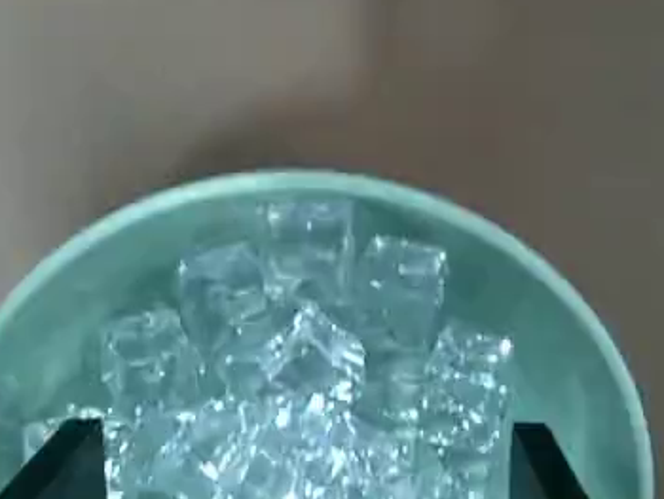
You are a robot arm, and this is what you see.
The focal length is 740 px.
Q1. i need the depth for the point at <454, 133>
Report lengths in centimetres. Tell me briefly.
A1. About 17.5 centimeters from the camera.

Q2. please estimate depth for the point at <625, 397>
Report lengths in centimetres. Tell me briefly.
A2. Depth: 13.8 centimeters.

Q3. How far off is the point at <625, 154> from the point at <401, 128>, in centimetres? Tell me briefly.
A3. Somewhere around 5.5 centimeters.

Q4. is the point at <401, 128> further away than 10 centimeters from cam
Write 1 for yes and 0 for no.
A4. 1

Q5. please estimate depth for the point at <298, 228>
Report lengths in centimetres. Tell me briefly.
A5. Approximately 15.9 centimeters.

